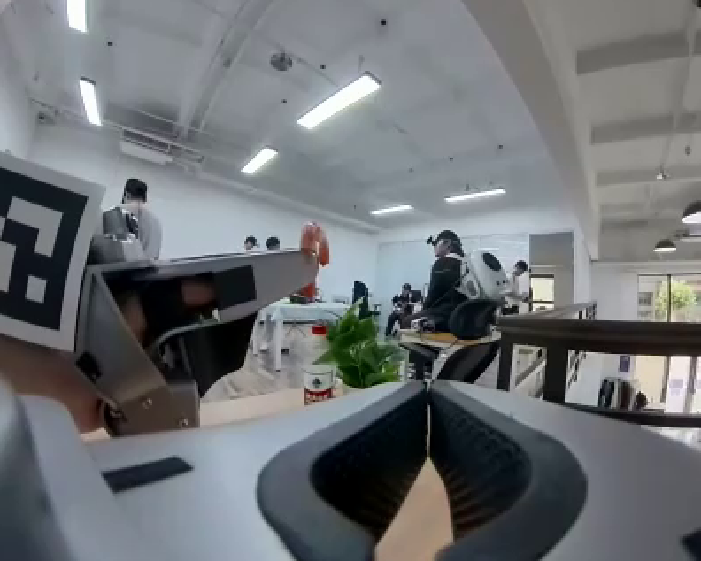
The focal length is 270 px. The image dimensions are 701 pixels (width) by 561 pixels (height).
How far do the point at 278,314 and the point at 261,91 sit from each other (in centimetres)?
324.3

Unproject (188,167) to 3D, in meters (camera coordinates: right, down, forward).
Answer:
(-3.269, -2.084, 4.879)

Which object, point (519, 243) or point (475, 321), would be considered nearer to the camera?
point (475, 321)

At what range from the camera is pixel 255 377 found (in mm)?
3036

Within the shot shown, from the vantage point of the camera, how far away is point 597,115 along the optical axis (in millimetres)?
2318

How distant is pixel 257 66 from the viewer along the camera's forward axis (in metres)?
3.005

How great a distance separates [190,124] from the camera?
4195 millimetres

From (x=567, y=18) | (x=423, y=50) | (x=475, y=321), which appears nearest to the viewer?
(x=475, y=321)

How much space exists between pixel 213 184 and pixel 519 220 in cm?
671.8

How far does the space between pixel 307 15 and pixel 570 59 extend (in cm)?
300.4

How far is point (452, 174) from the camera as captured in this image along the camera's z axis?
5.408 m

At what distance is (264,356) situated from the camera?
3.932 metres

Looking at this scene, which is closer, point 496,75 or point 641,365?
point 496,75

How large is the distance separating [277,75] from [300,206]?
337.2 centimetres

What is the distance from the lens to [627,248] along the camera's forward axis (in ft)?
13.878

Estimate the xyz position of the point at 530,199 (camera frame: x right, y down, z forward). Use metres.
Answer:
(3.727, -1.709, 4.593)

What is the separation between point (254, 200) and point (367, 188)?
2.844 metres

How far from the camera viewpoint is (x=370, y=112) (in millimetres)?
3779

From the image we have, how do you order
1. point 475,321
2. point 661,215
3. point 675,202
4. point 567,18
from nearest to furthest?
point 475,321 → point 567,18 → point 675,202 → point 661,215

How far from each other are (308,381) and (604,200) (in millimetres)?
6980

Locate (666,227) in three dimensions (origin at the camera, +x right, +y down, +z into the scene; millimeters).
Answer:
(7381, -1101, 3443)

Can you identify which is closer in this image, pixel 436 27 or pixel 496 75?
pixel 436 27

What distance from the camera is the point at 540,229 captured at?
14.702 feet
